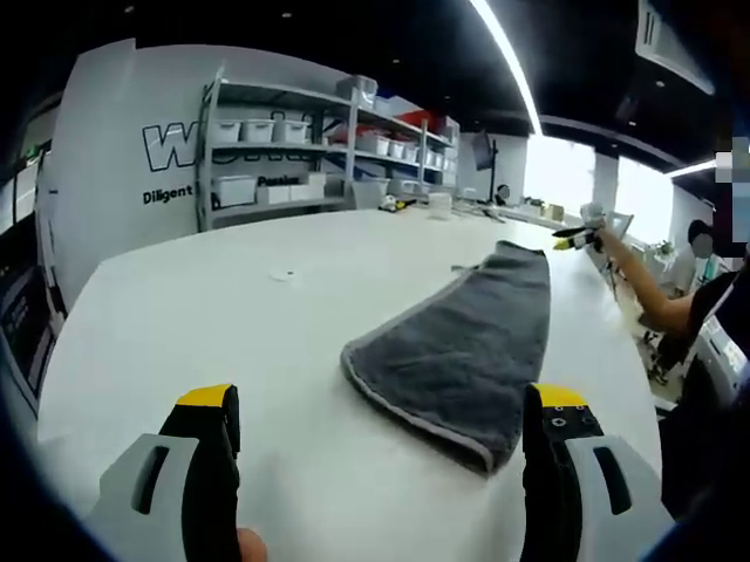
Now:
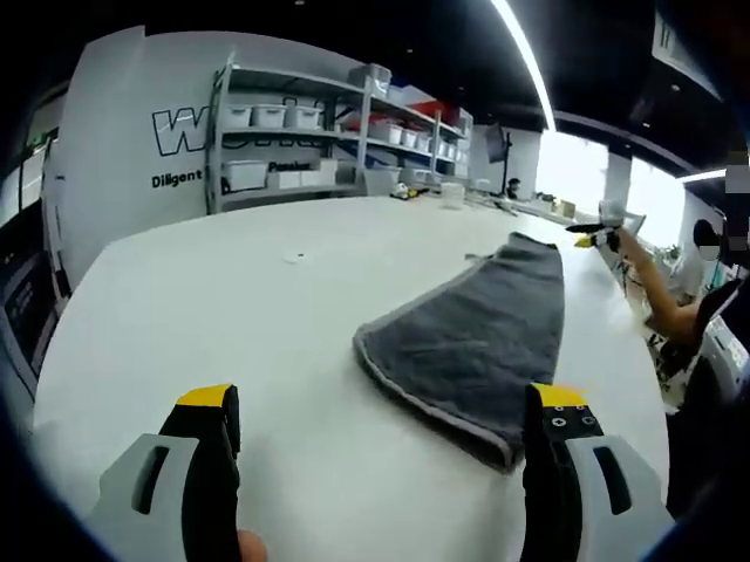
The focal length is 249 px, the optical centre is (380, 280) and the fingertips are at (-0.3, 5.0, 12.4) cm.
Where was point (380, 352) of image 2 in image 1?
[366, 367]
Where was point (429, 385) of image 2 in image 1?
[413, 397]
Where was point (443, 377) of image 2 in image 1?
[427, 389]
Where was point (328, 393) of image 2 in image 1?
[319, 408]
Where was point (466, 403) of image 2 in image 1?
[448, 412]
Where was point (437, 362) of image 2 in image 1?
[421, 375]
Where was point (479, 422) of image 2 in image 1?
[460, 429]
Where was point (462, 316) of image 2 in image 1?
[447, 329]
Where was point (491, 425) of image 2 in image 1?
[472, 432]
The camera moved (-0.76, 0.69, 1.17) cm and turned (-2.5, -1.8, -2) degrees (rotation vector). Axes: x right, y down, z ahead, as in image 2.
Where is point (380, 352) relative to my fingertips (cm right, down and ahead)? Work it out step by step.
Same point in image 1: (366, 367)
Lens distortion: small
With the camera's turn undone = (366, 367) rotated by (2.5, 1.8, 2) degrees = (371, 354)
Disparity in x = 371 - 380 = -9 px, too small to triangulate
Depth ≈ 19.9 cm
Right of the camera = (x - centre x) × depth / focal length = (380 - 380) × 19.9 / 249 = 0.0 cm
Down from the camera = (y - centre y) × depth / focal length = (352 - 280) × 19.9 / 249 = 5.8 cm
Offset = (right, down, depth) - fingertips = (0.0, 5.8, 19.9) - (-0.3, 5.0, 12.4) = (0.3, 0.8, 7.5) cm
Would closing now pinch that exact spot? no
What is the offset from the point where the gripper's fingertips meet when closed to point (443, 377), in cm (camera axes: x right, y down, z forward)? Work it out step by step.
Same point in image 1: (427, 389)
Lens distortion: too large to triangulate
Depth ≈ 17.6 cm
Right of the camera ≈ 4.9 cm
Down from the camera ≈ 7.4 cm
Offset = (right, down, depth) - fingertips = (4.9, 7.4, 17.6) - (-0.3, 5.0, 12.4) = (5.2, 2.4, 5.2) cm
Would closing now pinch that exact spot? no
